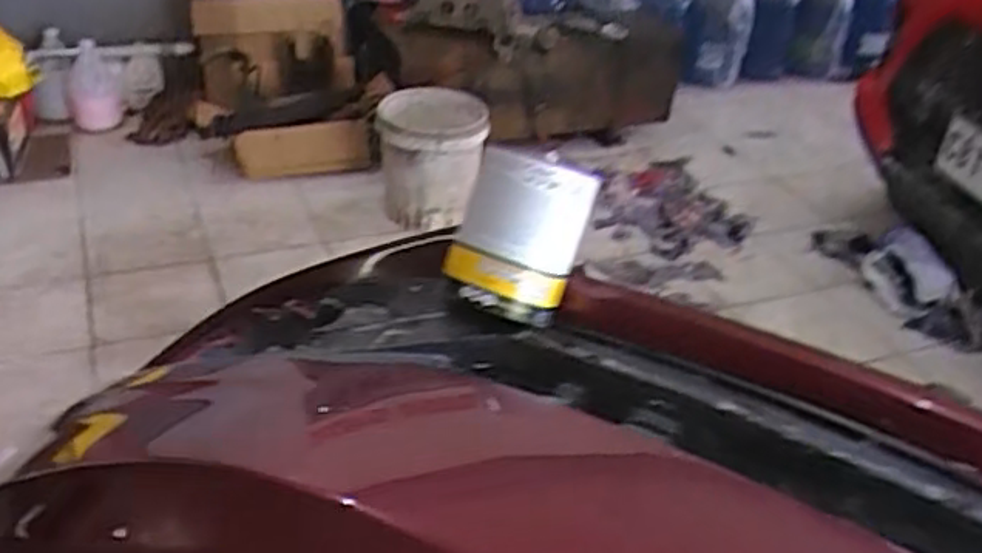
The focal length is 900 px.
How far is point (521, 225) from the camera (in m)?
0.725
